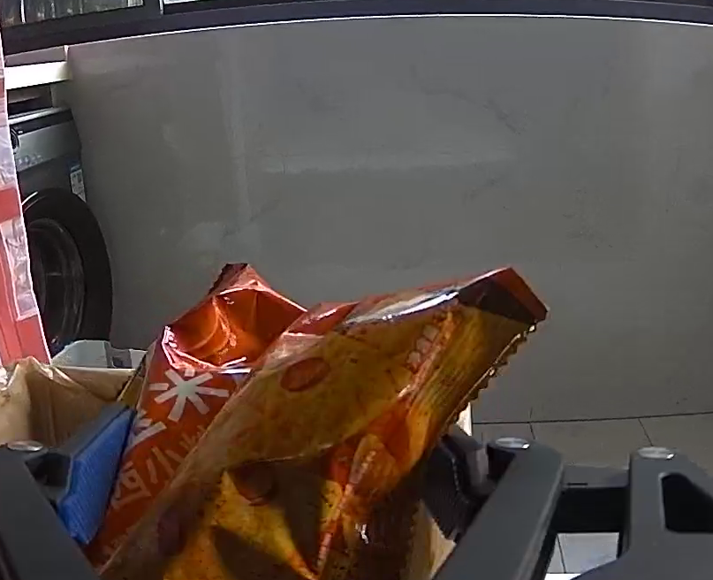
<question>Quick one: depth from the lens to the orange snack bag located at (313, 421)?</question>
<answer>The camera is 10.8 centimeters from the orange snack bag located at (313, 421).</answer>
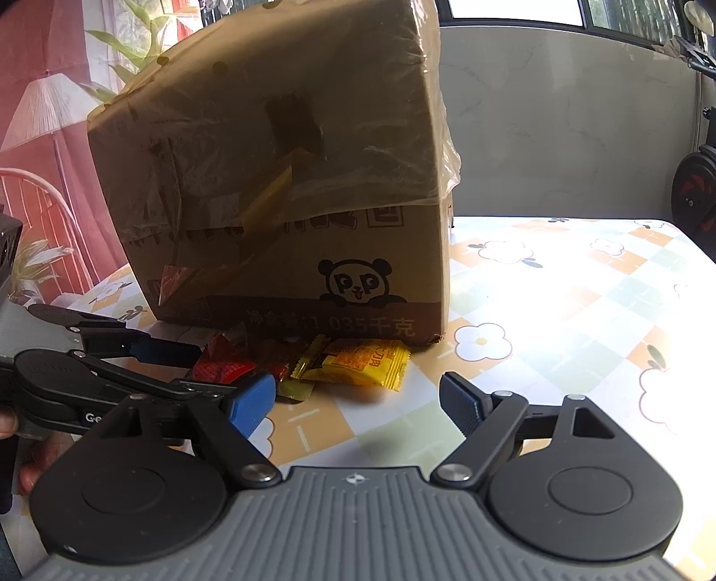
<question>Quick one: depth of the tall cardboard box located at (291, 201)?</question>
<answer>The camera is 17.8 centimeters from the tall cardboard box located at (291, 201).</answer>
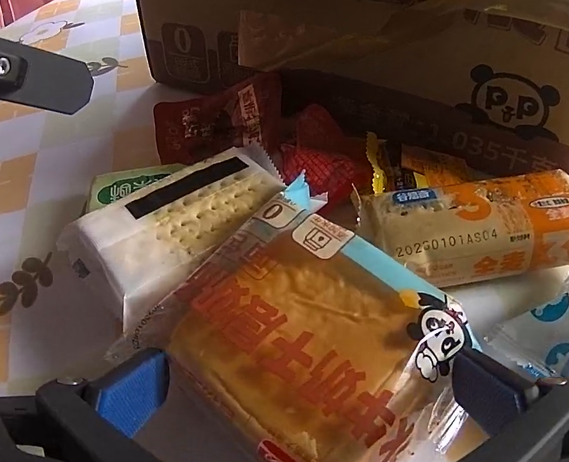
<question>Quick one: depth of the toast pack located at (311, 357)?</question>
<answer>The camera is 12.0 centimeters from the toast pack located at (311, 357).</answer>
